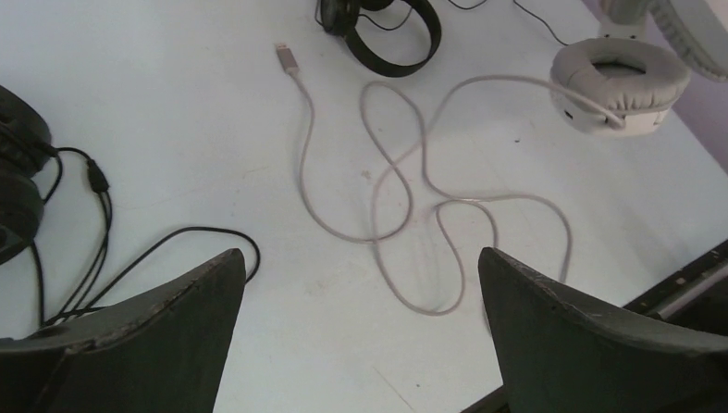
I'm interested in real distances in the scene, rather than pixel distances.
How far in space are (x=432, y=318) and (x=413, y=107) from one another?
277 mm

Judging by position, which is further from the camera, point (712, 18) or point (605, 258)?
point (605, 258)

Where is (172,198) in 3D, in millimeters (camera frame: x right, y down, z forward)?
(-192, -8, 399)

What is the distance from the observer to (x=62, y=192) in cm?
37.5

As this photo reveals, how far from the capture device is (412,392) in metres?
0.378

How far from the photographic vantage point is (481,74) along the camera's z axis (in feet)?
1.972

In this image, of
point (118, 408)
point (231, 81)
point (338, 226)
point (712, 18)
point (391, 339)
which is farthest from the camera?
point (231, 81)

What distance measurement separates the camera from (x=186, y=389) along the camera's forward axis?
10.0 centimetres

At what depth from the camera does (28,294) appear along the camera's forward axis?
1.089 feet

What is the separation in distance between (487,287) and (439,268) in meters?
0.312

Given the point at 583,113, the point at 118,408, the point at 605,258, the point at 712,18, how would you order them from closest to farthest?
the point at 118,408, the point at 712,18, the point at 583,113, the point at 605,258

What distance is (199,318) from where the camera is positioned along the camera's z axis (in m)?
0.107

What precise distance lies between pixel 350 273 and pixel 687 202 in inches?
21.66

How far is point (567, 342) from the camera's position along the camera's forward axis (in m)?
0.083

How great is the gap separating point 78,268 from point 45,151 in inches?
4.05

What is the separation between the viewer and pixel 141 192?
39.4cm

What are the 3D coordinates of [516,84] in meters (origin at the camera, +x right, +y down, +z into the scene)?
(0.237, -0.188, 0.612)

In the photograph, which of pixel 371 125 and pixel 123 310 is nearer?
pixel 123 310

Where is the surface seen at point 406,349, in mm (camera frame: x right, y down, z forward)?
(42, 142, 394)

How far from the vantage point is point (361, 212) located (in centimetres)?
44.7

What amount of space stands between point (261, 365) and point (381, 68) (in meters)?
0.388

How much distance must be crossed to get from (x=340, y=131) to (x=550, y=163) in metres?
0.302

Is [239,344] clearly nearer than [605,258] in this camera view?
Yes
